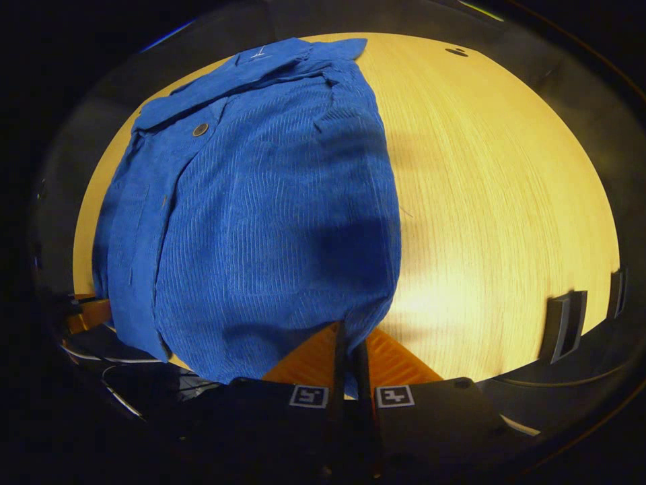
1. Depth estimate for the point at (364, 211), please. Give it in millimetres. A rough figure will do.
136 mm
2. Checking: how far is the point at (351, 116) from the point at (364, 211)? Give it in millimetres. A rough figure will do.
103 mm
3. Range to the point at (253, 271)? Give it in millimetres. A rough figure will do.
142 mm
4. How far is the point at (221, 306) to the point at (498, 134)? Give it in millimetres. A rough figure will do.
316 mm
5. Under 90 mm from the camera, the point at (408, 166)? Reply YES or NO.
NO
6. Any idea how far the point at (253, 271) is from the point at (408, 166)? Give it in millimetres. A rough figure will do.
146 mm
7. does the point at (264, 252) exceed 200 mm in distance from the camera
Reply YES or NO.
NO
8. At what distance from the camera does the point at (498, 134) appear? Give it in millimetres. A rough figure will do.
142 mm
